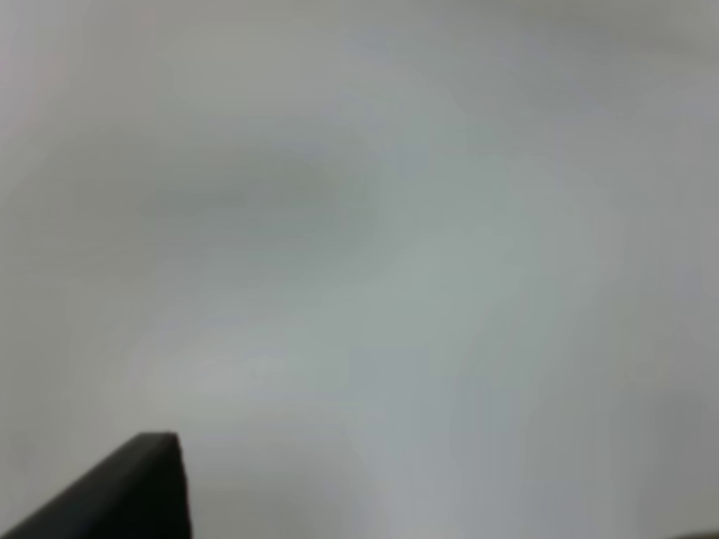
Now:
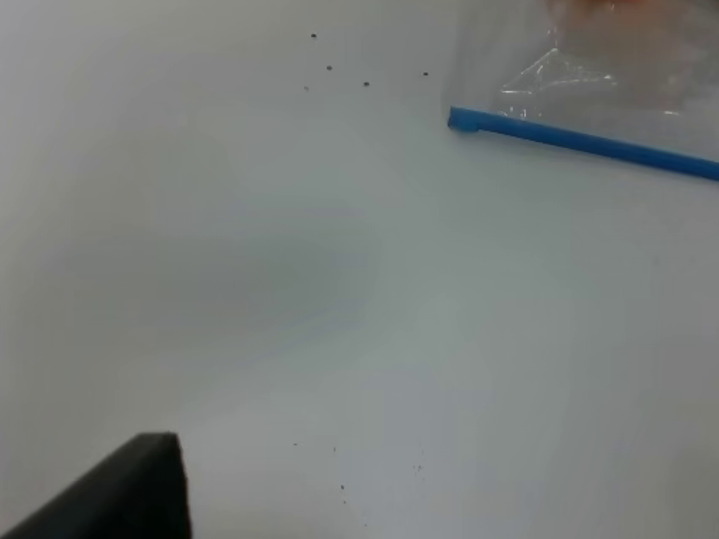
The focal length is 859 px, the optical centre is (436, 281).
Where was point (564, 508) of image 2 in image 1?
[567, 432]
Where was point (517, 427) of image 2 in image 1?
[521, 349]
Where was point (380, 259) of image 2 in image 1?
[377, 170]
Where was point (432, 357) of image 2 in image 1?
[433, 276]
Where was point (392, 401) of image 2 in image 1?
[392, 322]
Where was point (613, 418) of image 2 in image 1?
[619, 340]
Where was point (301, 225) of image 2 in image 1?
[294, 132]
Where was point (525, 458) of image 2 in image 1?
[527, 381]
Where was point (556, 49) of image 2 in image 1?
out of view
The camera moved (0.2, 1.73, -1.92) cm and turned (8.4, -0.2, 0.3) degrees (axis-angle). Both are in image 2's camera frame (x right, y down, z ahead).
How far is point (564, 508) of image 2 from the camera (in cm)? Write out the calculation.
Match in image 1: (567, 432)
Lens distortion: small
With the camera's turn undone = (567, 432) rotated by (-8.4, 0.2, -0.3) degrees = (576, 566)
Shift in y = 566 - 508 = 58 px
Pixels from centre = 566 - 281 = 285 px
Depth = (focal length · move down - pixels from centre · move ahead) / shift = (859 · 1.73 - 285 · (-1.92)) / 58 = (1486.07 - (-547.2)) / 58 = 2033.27 / 58 = 35.1 cm
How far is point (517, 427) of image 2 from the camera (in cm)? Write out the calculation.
Match in image 1: (521, 349)
Lens distortion: small
With the camera's turn undone = (521, 349) rotated by (-8.4, 0.2, -0.3) degrees = (527, 478)
Shift in y = 478 - 427 = 51 px
Pixels from centre = 478 - 281 = 197 px
Depth = (focal length · move down - pixels from centre · move ahead) / shift = (859 · 1.73 - 197 · (-1.92)) / 51 = (1486.07 - (-378.24)) / 51 = 1864.31 / 51 = 36.6 cm
